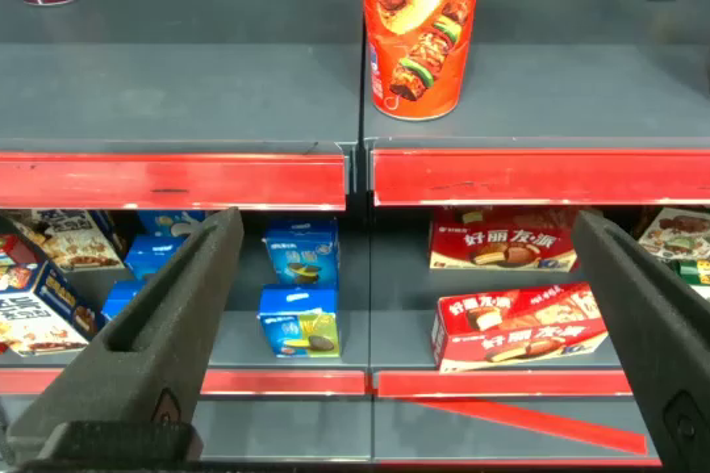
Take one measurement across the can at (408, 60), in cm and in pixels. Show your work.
Physical size ≈ 6.5 cm
Opposite edges: (370, 60), (466, 60)
Size in the image = 466 − 370 = 96 px
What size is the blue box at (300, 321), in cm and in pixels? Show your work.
Physical size ≈ 9.2 cm
Opposite edges: (260, 321), (335, 321)
Size in the image = 335 − 260 = 75 px
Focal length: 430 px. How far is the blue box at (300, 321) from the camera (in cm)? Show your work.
Depth = focal length × physical size ÷ size in the image = 430 × 9.2 ÷ 75 = 52.7 cm
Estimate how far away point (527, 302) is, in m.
0.541
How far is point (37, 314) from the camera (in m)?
0.537
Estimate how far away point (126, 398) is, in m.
0.066
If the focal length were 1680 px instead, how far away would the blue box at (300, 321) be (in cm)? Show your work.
Depth = focal length × physical size ÷ size in the image = 1680 × 9.2 ÷ 75 = 206.1 cm
